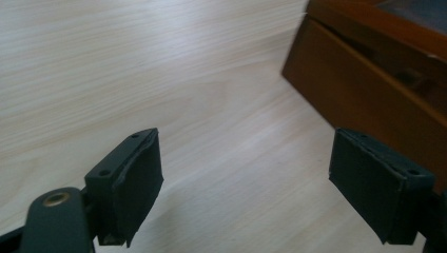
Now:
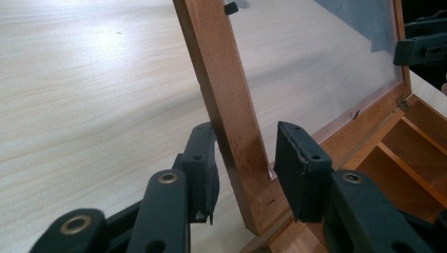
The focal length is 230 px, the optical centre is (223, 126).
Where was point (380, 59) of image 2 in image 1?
out of view
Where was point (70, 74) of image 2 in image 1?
out of view
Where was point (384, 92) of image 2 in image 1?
out of view
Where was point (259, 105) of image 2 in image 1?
out of view
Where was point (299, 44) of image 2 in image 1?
out of view
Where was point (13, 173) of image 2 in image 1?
[138, 19]
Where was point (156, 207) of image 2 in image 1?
on the gripper
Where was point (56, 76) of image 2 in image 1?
out of view
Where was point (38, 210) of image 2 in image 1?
[154, 36]
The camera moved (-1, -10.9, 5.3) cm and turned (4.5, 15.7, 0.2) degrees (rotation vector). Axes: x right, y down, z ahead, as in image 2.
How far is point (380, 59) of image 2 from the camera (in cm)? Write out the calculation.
In image 1: out of view, so can't triangulate
Depth ≈ 20.6 cm
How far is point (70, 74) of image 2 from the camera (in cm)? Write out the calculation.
In image 1: out of view, so can't triangulate
Depth ≈ 18.6 cm
